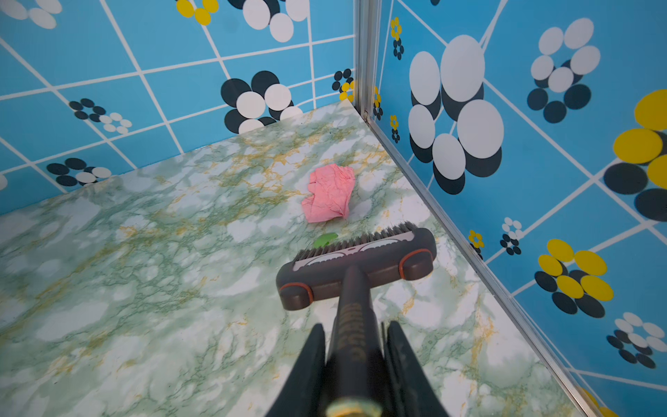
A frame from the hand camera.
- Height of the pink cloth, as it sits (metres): 0.034
